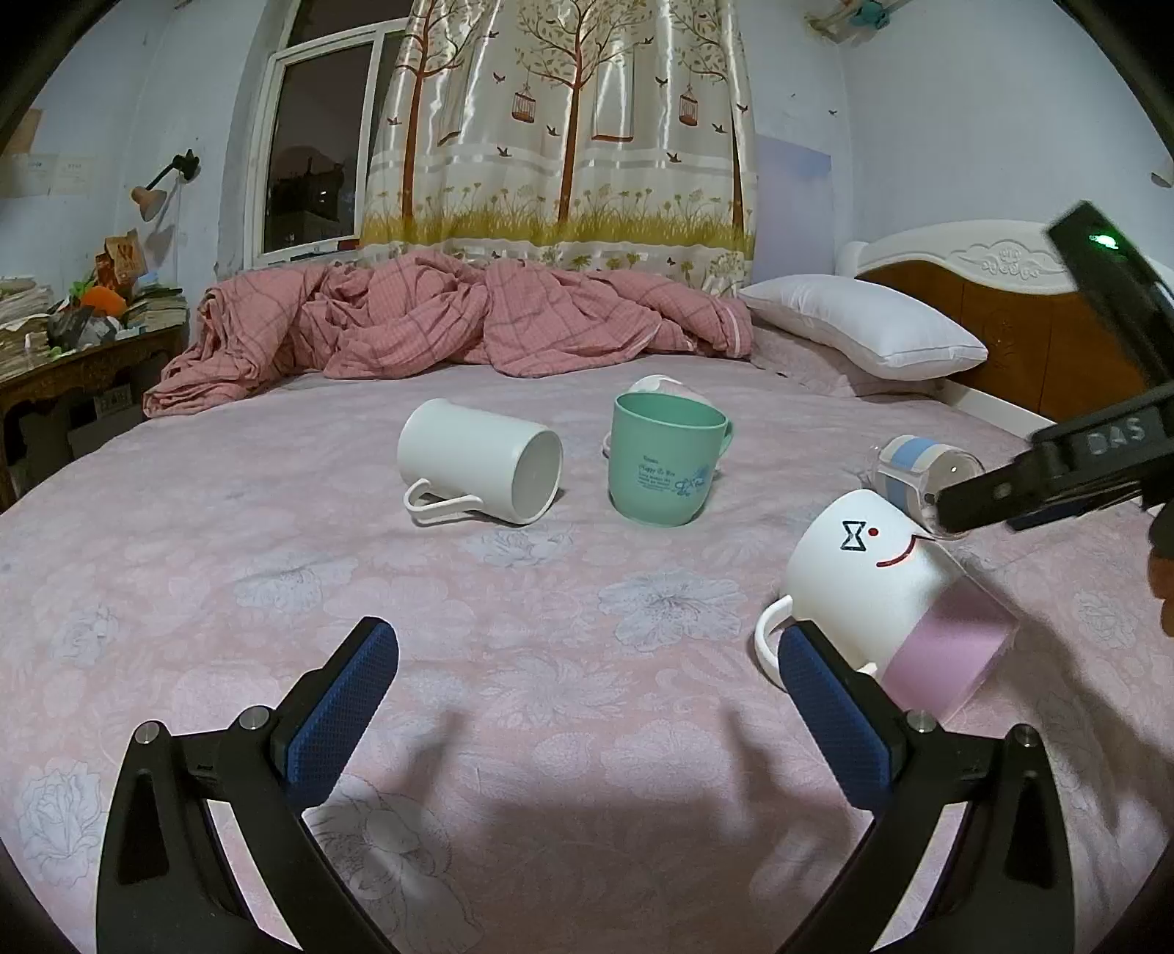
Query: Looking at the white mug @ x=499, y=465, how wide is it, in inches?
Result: My estimate is 2.9in.
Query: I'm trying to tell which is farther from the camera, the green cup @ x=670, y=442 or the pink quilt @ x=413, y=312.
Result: That's the pink quilt.
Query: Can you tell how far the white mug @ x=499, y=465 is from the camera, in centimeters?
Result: Around 30.5cm.
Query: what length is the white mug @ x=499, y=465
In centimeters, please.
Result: My estimate is 13.2cm.
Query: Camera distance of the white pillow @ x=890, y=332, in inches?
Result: It's roughly 28.3in from the lens.
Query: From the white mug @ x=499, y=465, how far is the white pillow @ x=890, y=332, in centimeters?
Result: Approximately 85.1cm.
